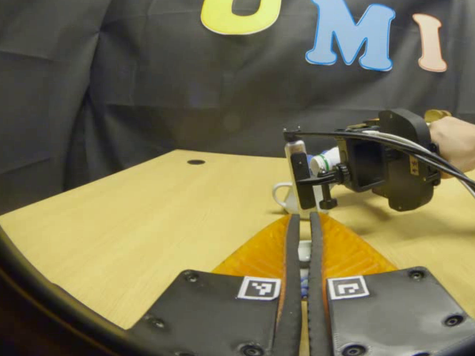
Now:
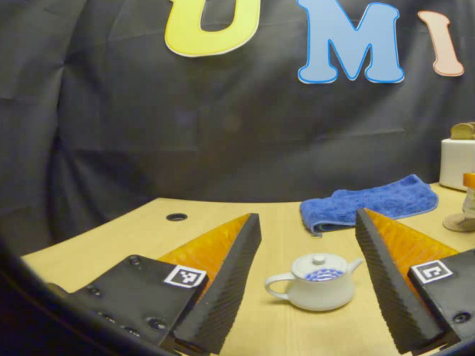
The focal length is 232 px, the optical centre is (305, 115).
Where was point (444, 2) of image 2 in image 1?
[440, 7]
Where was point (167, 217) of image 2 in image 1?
[187, 162]
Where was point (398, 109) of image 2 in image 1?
[383, 92]
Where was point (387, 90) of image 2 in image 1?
[376, 76]
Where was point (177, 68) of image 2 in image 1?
[208, 42]
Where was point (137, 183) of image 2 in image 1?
[160, 135]
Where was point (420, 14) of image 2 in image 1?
[415, 16]
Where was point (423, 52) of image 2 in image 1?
[412, 48]
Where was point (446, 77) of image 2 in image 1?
[429, 71]
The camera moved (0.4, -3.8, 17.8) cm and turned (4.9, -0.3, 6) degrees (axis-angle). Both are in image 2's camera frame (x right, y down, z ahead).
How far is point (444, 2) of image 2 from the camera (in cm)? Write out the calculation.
Match in image 1: (440, 7)
Lens distortion: too large to triangulate
Depth by eye: about 74.1 cm
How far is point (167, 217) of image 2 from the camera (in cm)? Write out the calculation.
Match in image 1: (187, 162)
Lens distortion: too large to triangulate
Depth by eye: about 46.1 cm
